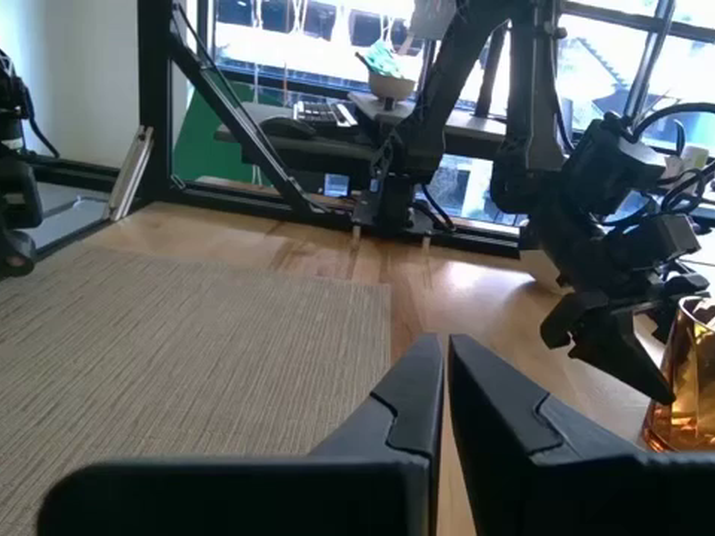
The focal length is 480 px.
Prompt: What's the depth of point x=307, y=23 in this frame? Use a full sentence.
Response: Point x=307, y=23 has a depth from the camera of 3472 mm.

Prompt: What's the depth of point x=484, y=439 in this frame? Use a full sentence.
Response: Point x=484, y=439 has a depth from the camera of 73 mm.

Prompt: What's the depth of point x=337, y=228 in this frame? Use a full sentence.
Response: Point x=337, y=228 has a depth from the camera of 785 mm.

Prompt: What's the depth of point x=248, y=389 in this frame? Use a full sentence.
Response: Point x=248, y=389 has a depth from the camera of 375 mm.

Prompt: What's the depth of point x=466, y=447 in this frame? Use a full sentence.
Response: Point x=466, y=447 has a depth from the camera of 84 mm.

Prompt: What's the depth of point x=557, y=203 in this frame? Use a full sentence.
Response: Point x=557, y=203 has a depth from the camera of 430 mm.

